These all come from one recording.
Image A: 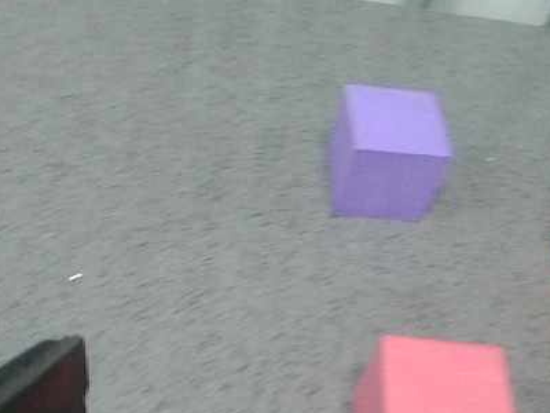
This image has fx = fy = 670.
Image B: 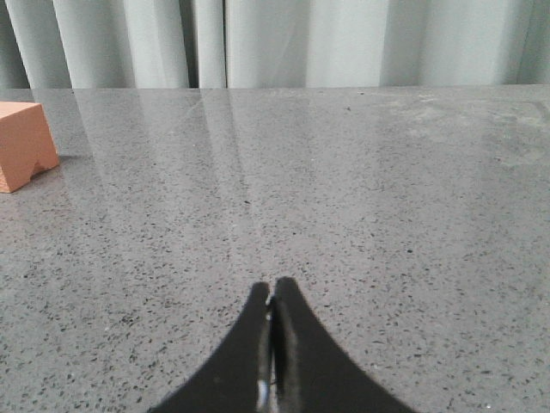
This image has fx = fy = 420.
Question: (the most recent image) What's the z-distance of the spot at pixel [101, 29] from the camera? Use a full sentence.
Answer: From the lens, the spot at pixel [101, 29] is about 65.8 centimetres away.

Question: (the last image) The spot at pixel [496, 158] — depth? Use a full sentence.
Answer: Judging by eye, the spot at pixel [496, 158] is 38.5 centimetres from the camera.

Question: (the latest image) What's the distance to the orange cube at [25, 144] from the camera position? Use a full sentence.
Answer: The distance between the lens and the orange cube at [25, 144] is 36.6 centimetres.

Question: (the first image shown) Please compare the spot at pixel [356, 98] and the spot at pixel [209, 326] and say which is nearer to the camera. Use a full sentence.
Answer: Of the two, the spot at pixel [356, 98] and the spot at pixel [209, 326], the one nearest the camera is the spot at pixel [209, 326].

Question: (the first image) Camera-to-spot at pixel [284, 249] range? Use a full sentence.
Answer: Looking through the camera, the spot at pixel [284, 249] is about 41.1 centimetres away.

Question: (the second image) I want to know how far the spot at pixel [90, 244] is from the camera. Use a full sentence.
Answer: Along the camera's viewing axis, the spot at pixel [90, 244] is 28.5 centimetres out.

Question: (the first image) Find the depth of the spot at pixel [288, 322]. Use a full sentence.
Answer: Judging by eye, the spot at pixel [288, 322] is 37.5 centimetres from the camera.

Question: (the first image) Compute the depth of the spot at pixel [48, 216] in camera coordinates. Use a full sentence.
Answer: Measured from the camera, the spot at pixel [48, 216] is 40.5 centimetres away.

